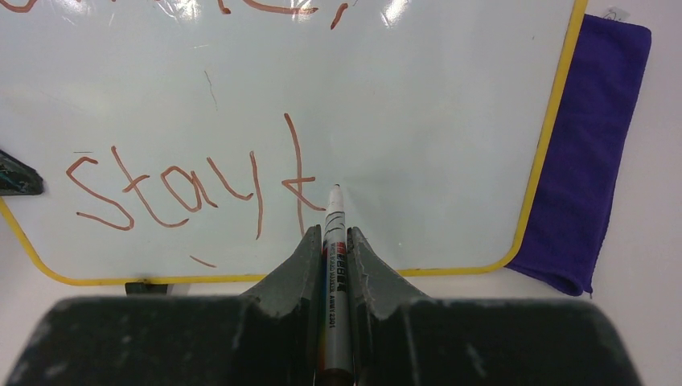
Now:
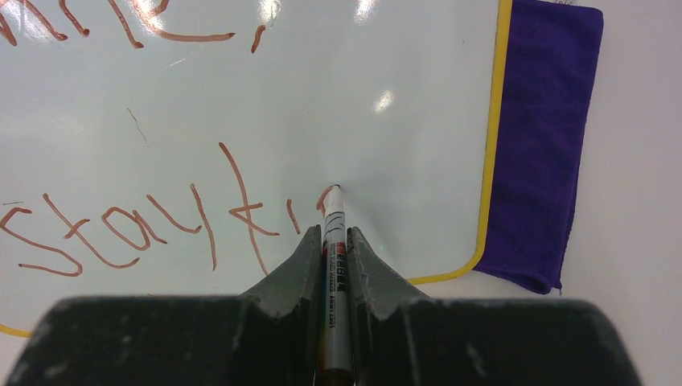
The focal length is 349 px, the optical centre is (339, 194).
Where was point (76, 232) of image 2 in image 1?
[134, 187]
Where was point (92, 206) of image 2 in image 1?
[154, 163]
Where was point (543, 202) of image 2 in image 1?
[579, 208]
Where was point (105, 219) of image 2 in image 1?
[164, 177]
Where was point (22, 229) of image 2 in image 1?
[85, 178]
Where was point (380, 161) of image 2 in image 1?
[434, 147]
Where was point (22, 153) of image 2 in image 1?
[100, 104]
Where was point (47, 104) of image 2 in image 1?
[132, 60]
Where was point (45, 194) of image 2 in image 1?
[113, 146]
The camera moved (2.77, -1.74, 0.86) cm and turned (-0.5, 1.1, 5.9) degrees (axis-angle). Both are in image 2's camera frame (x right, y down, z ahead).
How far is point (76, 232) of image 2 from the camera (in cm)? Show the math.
Same point in image 1: (134, 187)
Lens distortion: small
With the camera's turn undone = (134, 187) rotated by (0.5, -1.1, -5.9) degrees = (125, 206)
Shift in x = 125 − 76 = 49 px
Pixels from centre = 125 − 339 = -214 px
Depth = (focal length × move right − pixels from centre × move ahead) ÷ shift = (349 × 2.77 − (-214) × 0.86) ÷ 49 = (966.73 − (-184.04)) ÷ 49 = 1150.77 ÷ 49 = 23.5 cm
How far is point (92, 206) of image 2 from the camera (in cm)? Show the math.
Same point in image 1: (154, 163)
Lens distortion: small
With the camera's turn undone = (154, 163) rotated by (0.5, -1.1, -5.9) degrees = (143, 179)
Shift in x = 143 − 92 = 51 px
Pixels from centre = 143 − 339 = -196 px
Depth = (focal length × move right − pixels from centre × move ahead) ÷ shift = (349 × 2.77 − (-196) × 0.86) ÷ 51 = (966.73 − (-168.56)) ÷ 51 = 1135.29 ÷ 51 = 22.3 cm
